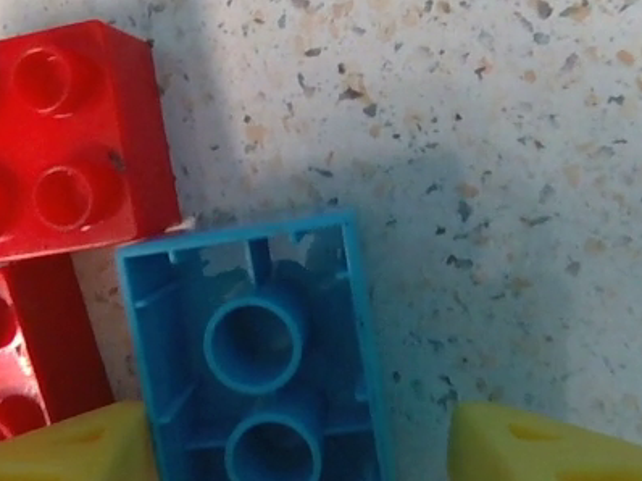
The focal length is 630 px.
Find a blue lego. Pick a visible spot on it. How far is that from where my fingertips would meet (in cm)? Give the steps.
Where the fingertips would meet: pixel (303, 431), depth: about 9.3 cm
Blue lego: pixel (250, 318), depth: about 9.3 cm
Ahead = object depth - fingertip depth = 9.3 - 9.3 = 0.0 cm
Right of the fingertips: about -0.8 cm
Down from the fingertips: about -1.7 cm
Total distance = sqrt(ahead^2 + right^2 + down^2) = sqrt(0.0^2 + (-0.8)^2 + (-1.7)^2) = 1.9 cm
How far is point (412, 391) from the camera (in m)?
0.104
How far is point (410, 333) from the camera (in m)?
0.103
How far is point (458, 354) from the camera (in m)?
0.102
